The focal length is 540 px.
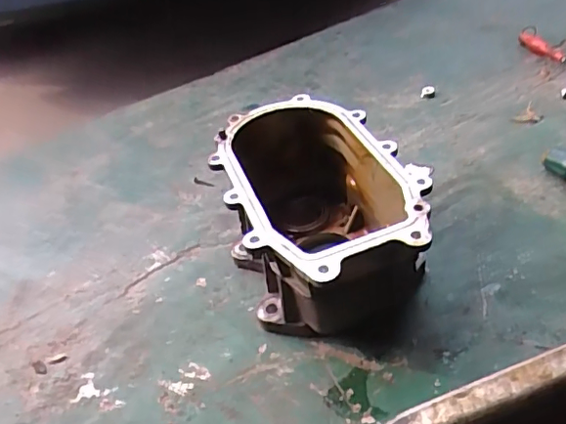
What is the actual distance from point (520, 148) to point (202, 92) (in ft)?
1.760

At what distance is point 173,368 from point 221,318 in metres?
0.068

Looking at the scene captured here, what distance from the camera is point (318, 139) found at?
2.058 ft

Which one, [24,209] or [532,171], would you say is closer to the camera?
[532,171]

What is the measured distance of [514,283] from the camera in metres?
0.531

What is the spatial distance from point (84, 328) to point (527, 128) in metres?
0.617

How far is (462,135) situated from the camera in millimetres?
751

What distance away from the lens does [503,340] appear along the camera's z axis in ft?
1.580

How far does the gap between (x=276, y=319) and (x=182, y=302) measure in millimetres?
114

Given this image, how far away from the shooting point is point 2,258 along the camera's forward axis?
0.681 m

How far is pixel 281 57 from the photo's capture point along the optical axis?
3.309 ft

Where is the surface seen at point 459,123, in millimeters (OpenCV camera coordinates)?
(255, -128, 770)

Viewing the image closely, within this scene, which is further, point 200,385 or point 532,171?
point 532,171

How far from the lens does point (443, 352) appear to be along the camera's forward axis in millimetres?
484

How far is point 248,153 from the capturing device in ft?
2.139

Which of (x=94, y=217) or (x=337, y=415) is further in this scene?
(x=94, y=217)

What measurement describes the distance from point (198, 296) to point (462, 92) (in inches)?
20.58

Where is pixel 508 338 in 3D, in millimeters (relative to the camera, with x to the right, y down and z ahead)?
(205, 115, 482)

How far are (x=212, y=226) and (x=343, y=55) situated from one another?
0.406 m

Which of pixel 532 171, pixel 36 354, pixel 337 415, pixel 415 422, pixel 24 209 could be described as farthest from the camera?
pixel 24 209

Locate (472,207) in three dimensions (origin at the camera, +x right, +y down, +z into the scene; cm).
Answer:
(22.4, -0.5, 62.8)

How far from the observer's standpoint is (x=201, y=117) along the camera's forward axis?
892 mm

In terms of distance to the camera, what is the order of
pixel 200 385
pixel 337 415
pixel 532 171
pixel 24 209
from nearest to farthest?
1. pixel 337 415
2. pixel 200 385
3. pixel 532 171
4. pixel 24 209
